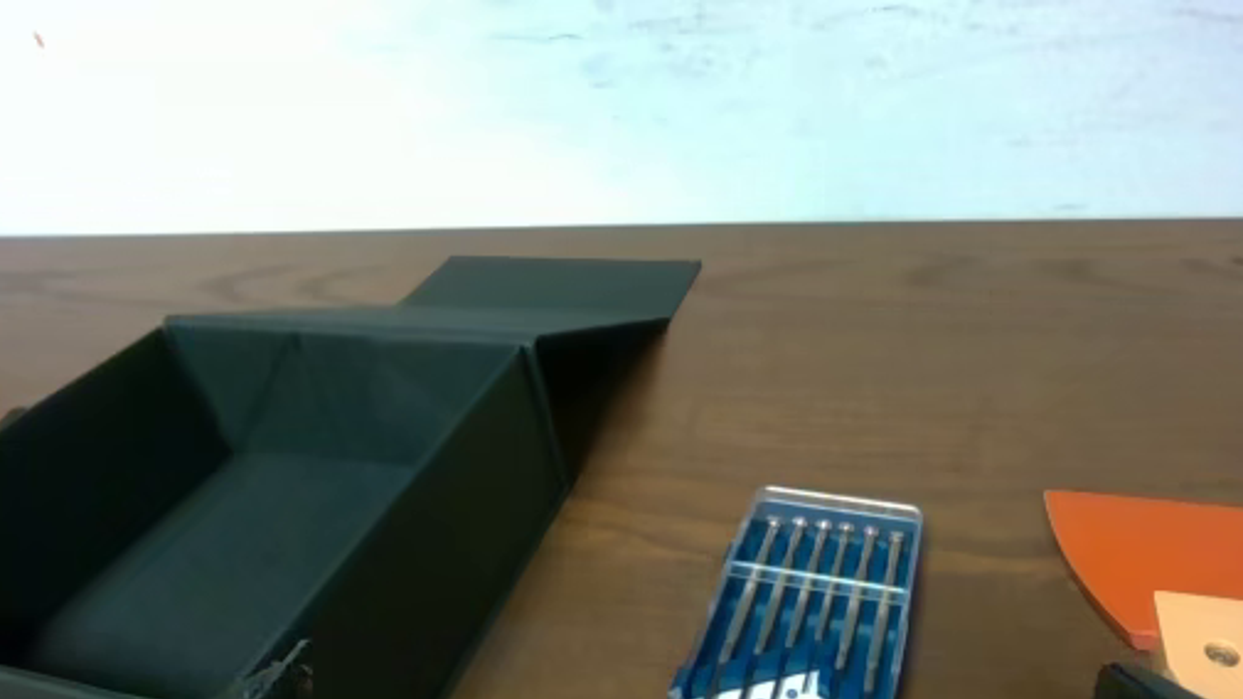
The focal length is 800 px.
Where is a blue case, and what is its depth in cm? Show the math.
Position in the image: (801, 646)
Opposite edges: (703, 638), (902, 672)
Apparent span = √((902 − 703)² + (672 − 638)²) = 202 px
Real span ≈ 7.2 cm
Distance = focal length × real span ÷ apparent span = 800 × 7.2 ÷ 202 = 28.5 cm
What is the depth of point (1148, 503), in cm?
31.6
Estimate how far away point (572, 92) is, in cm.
56.7
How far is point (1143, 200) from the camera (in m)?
0.535
